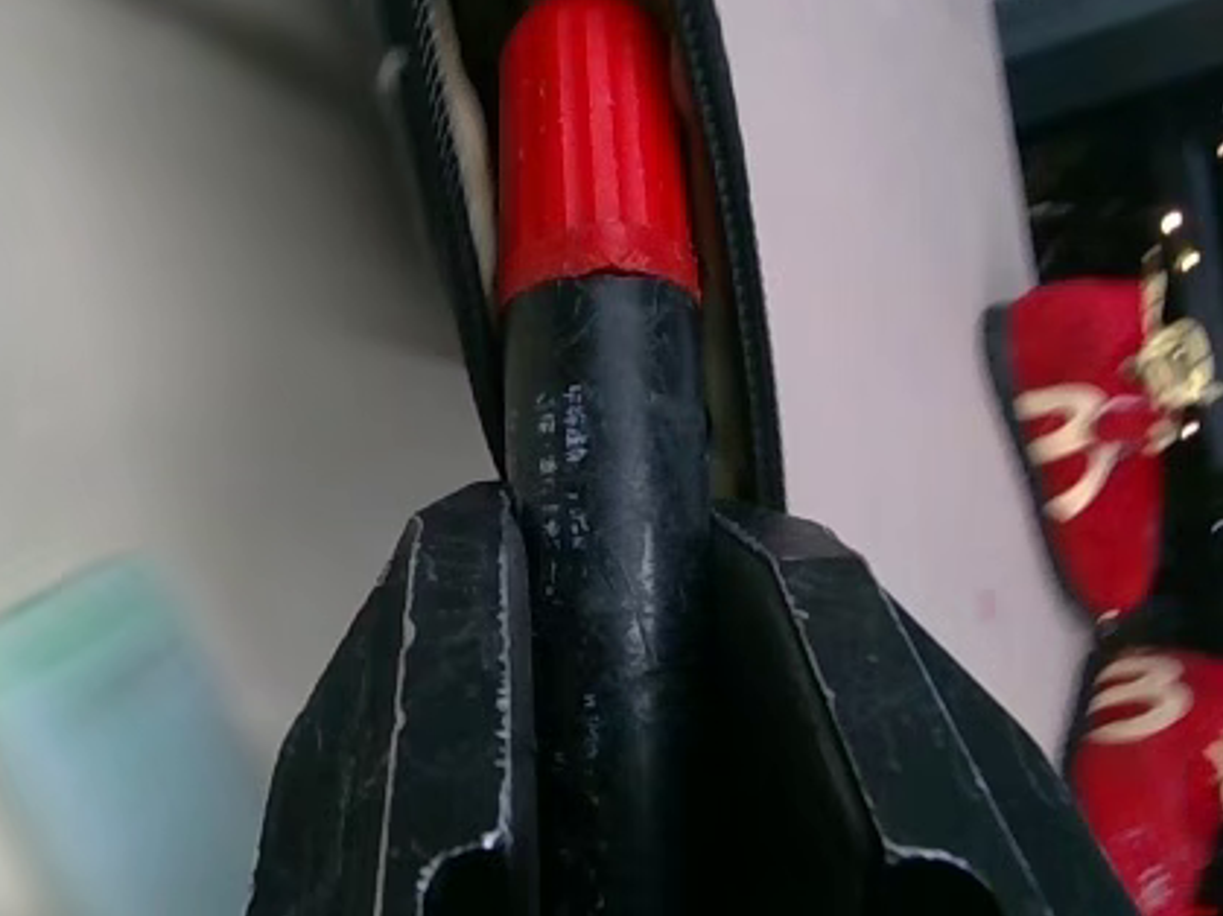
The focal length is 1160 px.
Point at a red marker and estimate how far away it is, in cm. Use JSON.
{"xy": [596, 141], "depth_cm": 10.5}
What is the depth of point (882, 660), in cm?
7.0
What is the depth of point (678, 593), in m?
0.085
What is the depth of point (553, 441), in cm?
9.2
